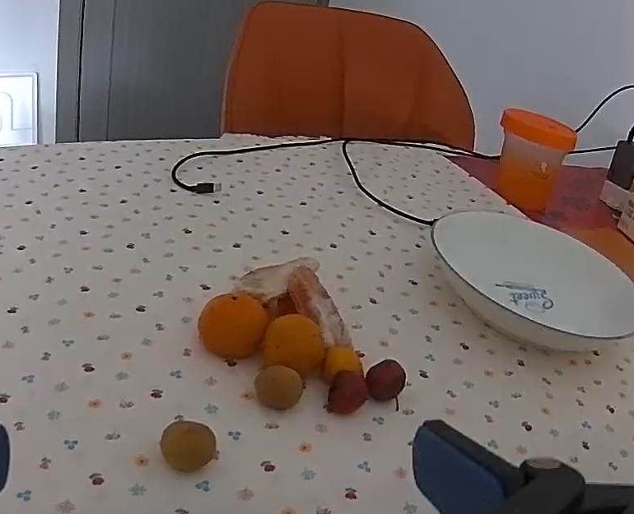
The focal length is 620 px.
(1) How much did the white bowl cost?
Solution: I can't tell the bowl's price from the photo.
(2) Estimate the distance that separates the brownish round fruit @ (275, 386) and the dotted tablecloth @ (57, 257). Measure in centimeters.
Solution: About 21.3 cm
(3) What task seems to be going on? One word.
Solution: Sorting
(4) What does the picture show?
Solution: A cluster of round fruits sits on a patterned tablecloth near a white bowl, a black cable and a lidded container, with an orange chair behind.
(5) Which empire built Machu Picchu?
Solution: The Inca Empire built Machu Picchu.
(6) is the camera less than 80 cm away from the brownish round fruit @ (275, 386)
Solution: Yep
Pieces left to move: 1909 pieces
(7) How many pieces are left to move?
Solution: 1909 pieces
